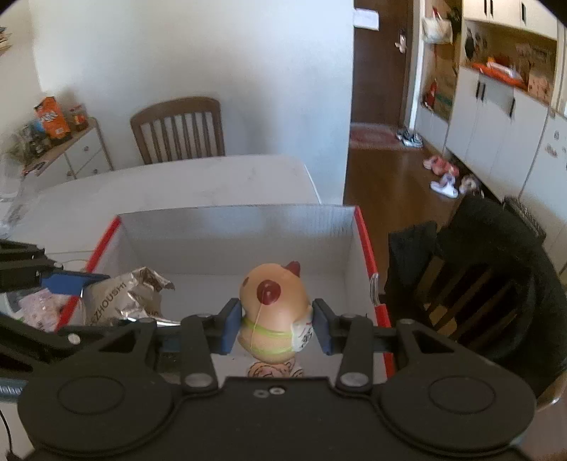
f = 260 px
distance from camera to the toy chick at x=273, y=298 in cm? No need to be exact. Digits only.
12

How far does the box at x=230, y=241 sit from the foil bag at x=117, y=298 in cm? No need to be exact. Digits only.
17

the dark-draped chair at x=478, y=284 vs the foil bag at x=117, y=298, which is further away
dark-draped chair

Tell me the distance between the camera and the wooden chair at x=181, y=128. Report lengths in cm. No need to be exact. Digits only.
113

